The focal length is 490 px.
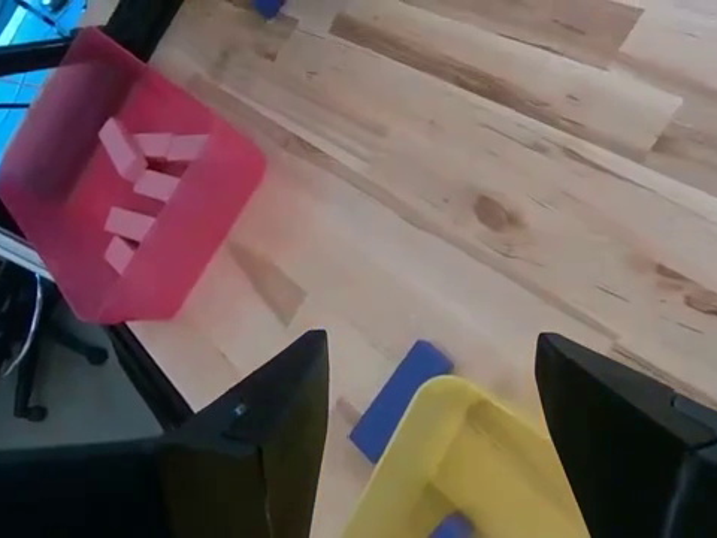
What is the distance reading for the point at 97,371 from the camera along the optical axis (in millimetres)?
1805

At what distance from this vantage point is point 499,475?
0.265m

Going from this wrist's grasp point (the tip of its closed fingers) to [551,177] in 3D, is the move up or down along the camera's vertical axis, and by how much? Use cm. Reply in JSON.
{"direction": "up", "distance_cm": 7.5}

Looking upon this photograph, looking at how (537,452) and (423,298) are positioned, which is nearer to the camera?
(537,452)

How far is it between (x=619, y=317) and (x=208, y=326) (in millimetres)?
309

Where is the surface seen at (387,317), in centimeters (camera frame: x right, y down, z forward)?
(2.0, 3.2, 32.4)

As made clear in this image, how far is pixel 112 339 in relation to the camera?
1.548ft

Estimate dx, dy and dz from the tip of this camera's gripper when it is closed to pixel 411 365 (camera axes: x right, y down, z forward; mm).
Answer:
(12, 40, 186)

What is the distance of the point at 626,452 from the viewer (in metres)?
0.070

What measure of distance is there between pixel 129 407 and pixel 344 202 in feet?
5.245

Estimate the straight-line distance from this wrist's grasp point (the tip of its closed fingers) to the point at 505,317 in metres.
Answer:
0.188

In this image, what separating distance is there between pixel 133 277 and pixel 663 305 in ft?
1.169

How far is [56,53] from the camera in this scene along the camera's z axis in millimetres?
497

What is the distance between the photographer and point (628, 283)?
251mm

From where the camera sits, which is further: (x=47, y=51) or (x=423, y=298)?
(x=47, y=51)

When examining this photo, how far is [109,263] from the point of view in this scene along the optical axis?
47.0cm

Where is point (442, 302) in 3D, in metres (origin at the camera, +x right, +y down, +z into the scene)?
(0.055, 0.021, 0.305)

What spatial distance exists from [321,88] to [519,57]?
16.4 cm

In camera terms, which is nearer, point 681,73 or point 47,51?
point 681,73

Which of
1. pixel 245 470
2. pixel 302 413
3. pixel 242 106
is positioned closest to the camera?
pixel 245 470

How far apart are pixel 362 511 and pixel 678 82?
28.9 cm

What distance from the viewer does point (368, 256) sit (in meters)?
0.343

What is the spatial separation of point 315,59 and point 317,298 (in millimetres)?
207

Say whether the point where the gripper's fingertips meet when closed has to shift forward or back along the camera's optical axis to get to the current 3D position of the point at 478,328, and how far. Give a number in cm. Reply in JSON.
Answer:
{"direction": "forward", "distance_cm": 18.2}

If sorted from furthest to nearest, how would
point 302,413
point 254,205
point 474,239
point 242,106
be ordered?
point 242,106 → point 254,205 → point 474,239 → point 302,413

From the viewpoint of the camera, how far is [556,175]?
0.933ft

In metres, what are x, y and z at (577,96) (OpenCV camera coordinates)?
(0.136, -0.107, 0.288)
